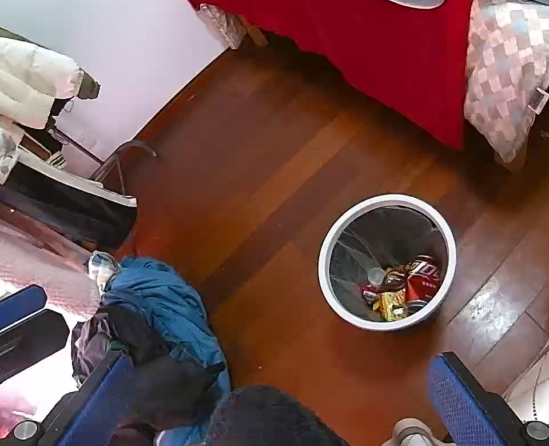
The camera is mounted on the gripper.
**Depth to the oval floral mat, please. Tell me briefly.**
I can't see the oval floral mat here.

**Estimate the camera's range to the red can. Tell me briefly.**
Roughly 24.8 inches.

